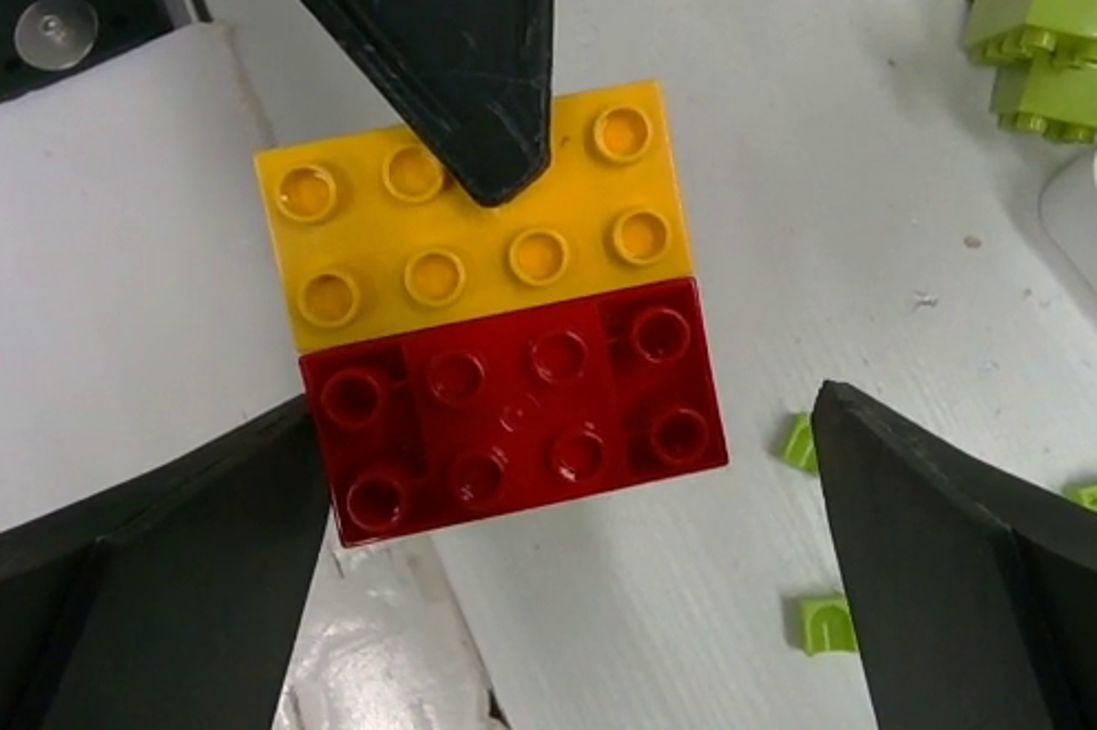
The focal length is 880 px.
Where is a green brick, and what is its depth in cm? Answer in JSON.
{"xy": [826, 618], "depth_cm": 26.7}
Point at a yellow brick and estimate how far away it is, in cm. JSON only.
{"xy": [383, 244], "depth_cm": 13.0}
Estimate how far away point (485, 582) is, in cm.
27.8
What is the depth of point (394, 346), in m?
0.131
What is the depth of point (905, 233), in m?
0.300
